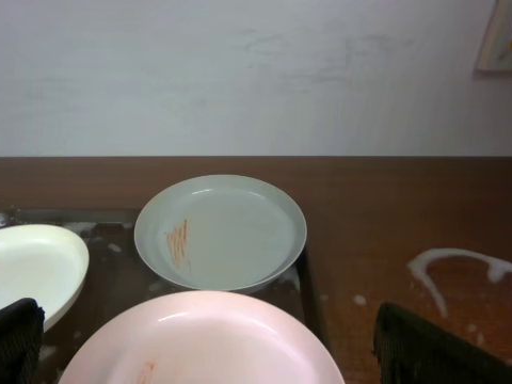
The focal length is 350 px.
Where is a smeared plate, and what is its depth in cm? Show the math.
Location: (222, 224)
Endpoints: (134, 229), (305, 235)
Size in the image = √((305 - 134)² + (235 - 229)²) = 171 px
True size ≈ 18.9 cm
Distance = focal length · true size / size in the image = 350 · 18.9 / 171 = 38.7 cm
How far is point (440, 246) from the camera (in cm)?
38.2
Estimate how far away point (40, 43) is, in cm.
56.7
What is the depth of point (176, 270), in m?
0.361
